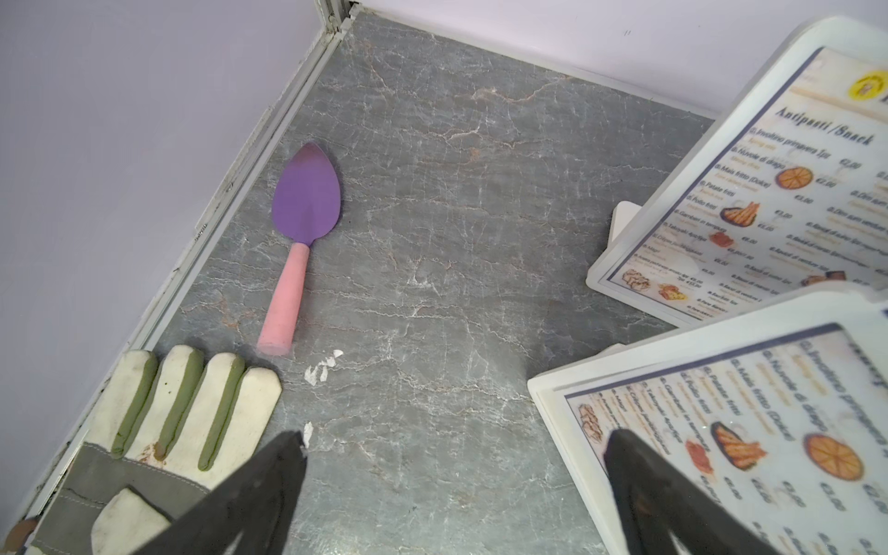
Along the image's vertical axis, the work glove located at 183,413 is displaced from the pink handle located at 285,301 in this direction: down.
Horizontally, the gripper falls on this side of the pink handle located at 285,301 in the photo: right
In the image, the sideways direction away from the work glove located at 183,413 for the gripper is right.
